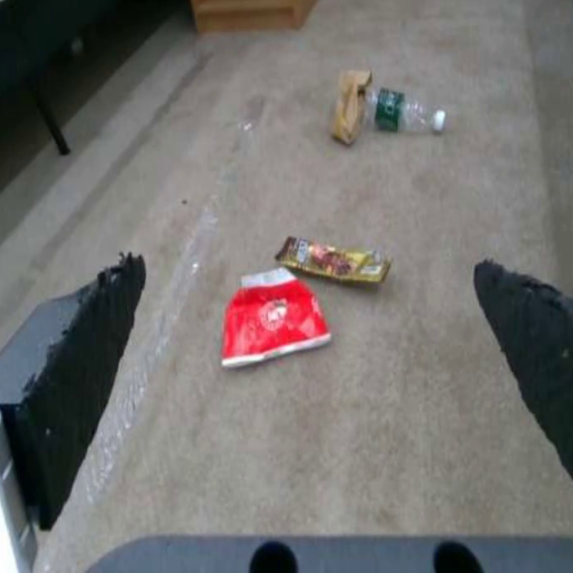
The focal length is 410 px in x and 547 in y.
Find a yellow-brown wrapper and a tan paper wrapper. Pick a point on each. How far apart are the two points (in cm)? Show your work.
Yellow-brown wrapper: pixel (332, 260), depth ≈ 71.2 cm
Tan paper wrapper: pixel (350, 105), depth ≈ 94.2 cm
Offset across the image ≈ 28.3 cm
Depth offset = 94.2 - 71.2 = 23.0 cm
Straight-line distance = √(offset across the image² + depth offset²) = √(28.3² + 23.0²) = 36.5 cm
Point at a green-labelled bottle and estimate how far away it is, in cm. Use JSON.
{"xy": [404, 112], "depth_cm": 90.3}
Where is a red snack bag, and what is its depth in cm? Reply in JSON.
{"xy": [273, 317], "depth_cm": 63.1}
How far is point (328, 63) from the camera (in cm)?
119.5
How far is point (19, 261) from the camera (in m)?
0.886
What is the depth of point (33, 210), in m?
0.998
